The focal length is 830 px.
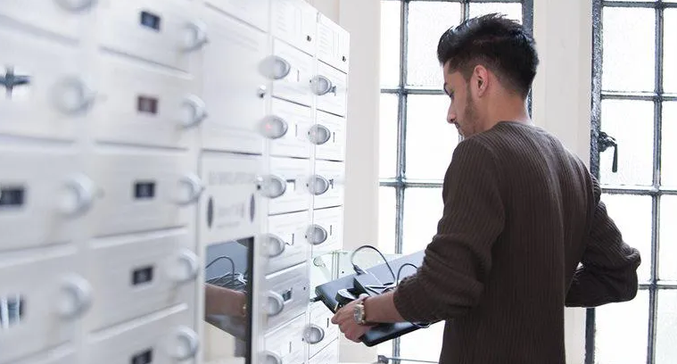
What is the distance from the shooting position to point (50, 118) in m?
0.79

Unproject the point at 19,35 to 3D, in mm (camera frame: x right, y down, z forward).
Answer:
(-283, -130, 736)

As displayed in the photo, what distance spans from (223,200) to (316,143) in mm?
473

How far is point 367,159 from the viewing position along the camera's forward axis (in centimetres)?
245

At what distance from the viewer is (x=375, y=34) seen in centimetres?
243

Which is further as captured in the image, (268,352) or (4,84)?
(268,352)

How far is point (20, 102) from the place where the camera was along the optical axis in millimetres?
745

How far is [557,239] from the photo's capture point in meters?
1.37

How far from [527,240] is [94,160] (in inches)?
29.7

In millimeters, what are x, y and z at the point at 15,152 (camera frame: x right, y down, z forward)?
(-286, -26, 737)

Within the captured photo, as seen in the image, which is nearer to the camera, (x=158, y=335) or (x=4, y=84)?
(x=4, y=84)

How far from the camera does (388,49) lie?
259cm

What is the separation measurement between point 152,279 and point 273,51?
1.71 feet

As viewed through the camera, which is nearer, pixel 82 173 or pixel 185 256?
pixel 82 173

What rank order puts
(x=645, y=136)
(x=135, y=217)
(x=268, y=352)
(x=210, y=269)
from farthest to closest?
(x=645, y=136)
(x=268, y=352)
(x=210, y=269)
(x=135, y=217)

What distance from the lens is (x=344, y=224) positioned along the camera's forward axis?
2449mm

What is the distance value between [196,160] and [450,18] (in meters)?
1.66

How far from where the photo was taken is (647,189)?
8.44 feet

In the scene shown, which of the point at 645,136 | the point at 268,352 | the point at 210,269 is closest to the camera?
the point at 210,269

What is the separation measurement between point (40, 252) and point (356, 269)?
1.02 m

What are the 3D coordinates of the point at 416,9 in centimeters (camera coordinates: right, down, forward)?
(24, -54, 259)

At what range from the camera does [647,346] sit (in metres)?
2.59

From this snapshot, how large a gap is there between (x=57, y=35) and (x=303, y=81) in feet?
2.64
